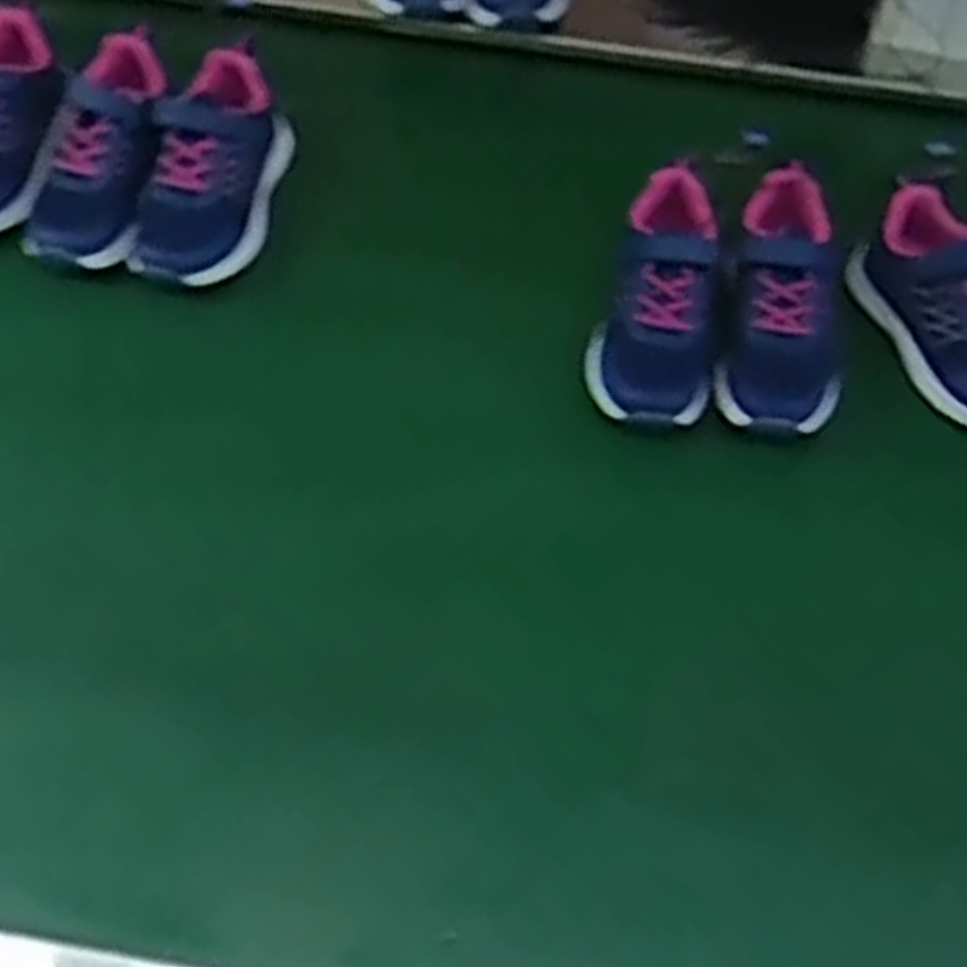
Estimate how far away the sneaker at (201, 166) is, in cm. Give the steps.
Edge pixels: (245, 43), (191, 289)
Real size across the line of sight ≈ 18.7 cm
Size in the image = √((245 - 191)² + (289 - 43)²) = 252 px
Focal length ≈ 1220 px
Depth = focal length × real size / size in the image = 1220 × 18.7 / 252 = 90.5 cm
